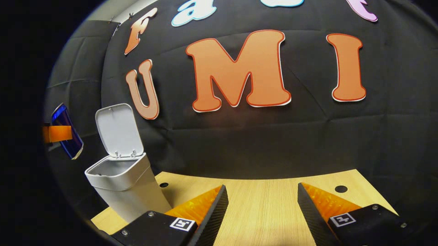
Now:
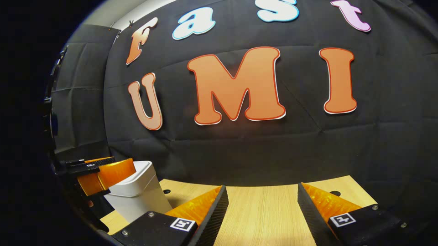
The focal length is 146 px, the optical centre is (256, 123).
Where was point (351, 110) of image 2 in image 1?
[360, 99]
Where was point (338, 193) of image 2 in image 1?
[344, 188]
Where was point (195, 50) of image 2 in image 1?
[195, 36]
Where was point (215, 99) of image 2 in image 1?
[215, 83]
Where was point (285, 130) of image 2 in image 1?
[290, 119]
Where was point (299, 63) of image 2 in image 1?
[305, 47]
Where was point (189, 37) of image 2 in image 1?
[188, 23]
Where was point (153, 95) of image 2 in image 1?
[150, 83]
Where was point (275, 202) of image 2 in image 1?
[277, 196]
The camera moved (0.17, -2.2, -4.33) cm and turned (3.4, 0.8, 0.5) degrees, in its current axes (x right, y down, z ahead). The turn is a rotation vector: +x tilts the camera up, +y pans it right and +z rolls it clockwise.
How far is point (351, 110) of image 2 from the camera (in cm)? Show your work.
In image 1: (360, 99)
Lens distortion: too large to triangulate
Depth ~ 52.0 cm
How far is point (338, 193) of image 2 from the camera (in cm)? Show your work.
In image 1: (344, 188)
Lens distortion: too large to triangulate
Depth ~ 49.1 cm
